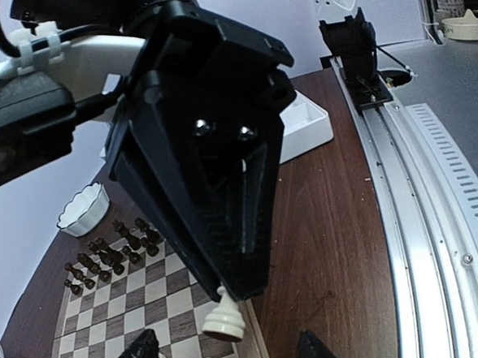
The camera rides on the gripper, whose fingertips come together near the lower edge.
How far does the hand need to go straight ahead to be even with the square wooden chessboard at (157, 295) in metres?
0.155
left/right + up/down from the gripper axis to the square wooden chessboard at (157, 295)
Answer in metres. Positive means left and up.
[0.079, -0.126]
